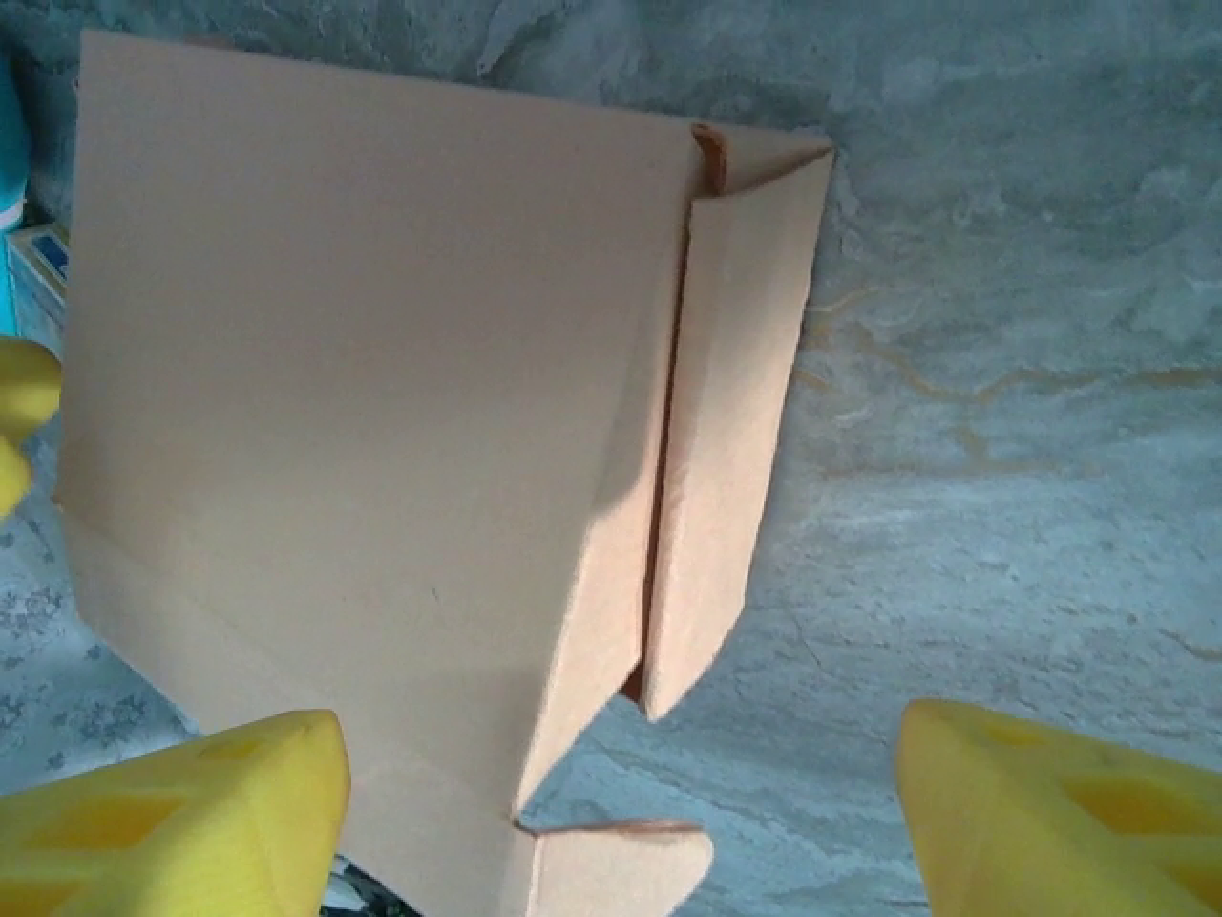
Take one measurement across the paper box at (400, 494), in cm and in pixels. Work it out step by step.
Actual span ≈ 15.8 cm
Opposite edges: (66, 444), (753, 547)
Span in the image = √((753 - 66)² + (547 - 444)²) = 695 px
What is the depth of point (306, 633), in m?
0.14
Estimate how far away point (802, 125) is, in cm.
12.0
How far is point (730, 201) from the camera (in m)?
0.09
